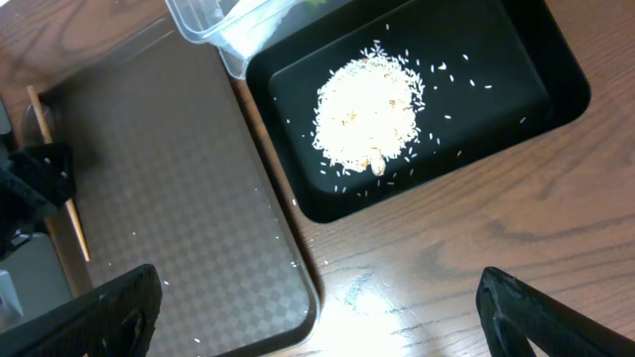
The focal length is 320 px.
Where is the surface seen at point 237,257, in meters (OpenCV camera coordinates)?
(-0.090, 0.093, 0.375)

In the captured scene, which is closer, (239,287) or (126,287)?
(126,287)

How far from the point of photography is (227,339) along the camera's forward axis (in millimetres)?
379

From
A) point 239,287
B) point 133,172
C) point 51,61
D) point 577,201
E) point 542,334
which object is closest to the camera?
point 542,334

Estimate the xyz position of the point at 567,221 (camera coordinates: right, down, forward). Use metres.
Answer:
(0.237, 0.042, 0.300)

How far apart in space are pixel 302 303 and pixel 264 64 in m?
0.27

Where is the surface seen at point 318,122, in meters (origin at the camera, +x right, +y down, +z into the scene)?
(0.005, -0.059, 0.351)

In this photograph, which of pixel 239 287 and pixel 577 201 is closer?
pixel 577 201

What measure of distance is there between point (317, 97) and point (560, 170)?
0.25 m

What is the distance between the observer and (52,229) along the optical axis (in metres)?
0.43

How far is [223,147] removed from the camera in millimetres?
377

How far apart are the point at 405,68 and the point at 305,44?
109 mm

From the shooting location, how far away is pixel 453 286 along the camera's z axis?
1.059ft

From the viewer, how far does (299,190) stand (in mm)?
342

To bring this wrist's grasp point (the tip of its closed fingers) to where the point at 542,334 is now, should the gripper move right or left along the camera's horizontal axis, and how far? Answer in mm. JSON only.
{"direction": "right", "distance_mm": 48}

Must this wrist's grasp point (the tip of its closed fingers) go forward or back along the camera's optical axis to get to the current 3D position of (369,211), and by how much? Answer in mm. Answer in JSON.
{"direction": "forward", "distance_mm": 246}

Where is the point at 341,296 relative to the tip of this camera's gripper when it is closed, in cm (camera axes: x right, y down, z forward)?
(3.0, 9.4, 25.4)

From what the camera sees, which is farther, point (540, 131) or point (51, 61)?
point (51, 61)

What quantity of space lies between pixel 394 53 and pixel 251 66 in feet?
0.49

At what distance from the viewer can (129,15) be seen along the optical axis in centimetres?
40.5

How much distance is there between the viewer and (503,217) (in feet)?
1.02

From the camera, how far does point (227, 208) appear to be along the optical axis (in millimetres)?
377

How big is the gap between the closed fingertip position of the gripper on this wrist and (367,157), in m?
0.26

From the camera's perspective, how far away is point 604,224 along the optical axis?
29.3 cm

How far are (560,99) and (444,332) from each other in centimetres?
25.1

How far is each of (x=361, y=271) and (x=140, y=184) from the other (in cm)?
29.0

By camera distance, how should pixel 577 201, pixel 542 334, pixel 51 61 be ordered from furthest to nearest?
pixel 51 61, pixel 577 201, pixel 542 334
